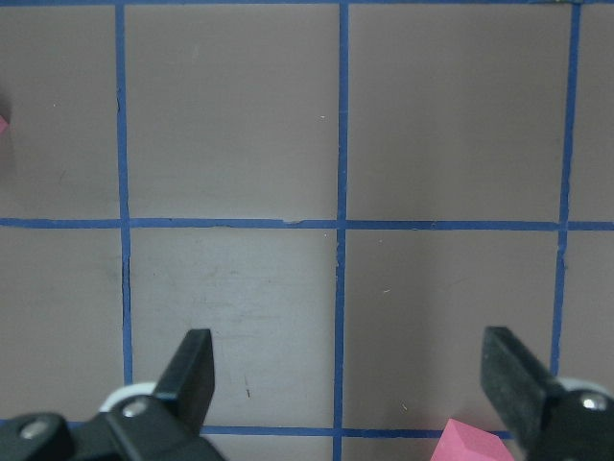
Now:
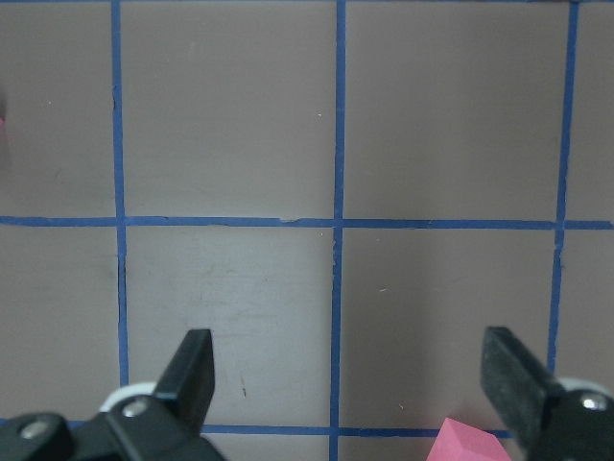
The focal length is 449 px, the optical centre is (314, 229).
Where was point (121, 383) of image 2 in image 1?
[124, 384]
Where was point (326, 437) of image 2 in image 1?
[330, 438]
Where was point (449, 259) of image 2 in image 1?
[452, 260]
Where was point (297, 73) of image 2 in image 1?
[300, 75]
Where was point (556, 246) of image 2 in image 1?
[559, 247]
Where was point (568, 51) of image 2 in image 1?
[570, 52]
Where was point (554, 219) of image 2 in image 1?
[556, 220]
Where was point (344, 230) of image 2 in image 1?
[347, 231]
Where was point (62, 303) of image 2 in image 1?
[67, 305]
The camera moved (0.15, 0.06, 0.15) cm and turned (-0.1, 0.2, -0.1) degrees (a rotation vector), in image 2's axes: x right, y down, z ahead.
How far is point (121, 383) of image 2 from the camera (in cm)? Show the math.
Match in image 1: (124, 384)
Lens distortion: small
With the camera's turn undone = (124, 384) rotated by (0.1, -0.2, 0.1) degrees = (122, 383)
Disparity in x = 122 − 121 = 1 px, too small to triangulate
Depth by eye ≈ 51.1 cm
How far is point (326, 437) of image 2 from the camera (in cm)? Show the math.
Match in image 1: (330, 438)
Lens distortion: small
With the camera's turn undone = (330, 438) rotated by (0.1, -0.2, 0.1) degrees = (328, 437)
Disparity in x = 328 − 326 = 2 px, too small to triangulate
Depth by eye ≈ 51.1 cm
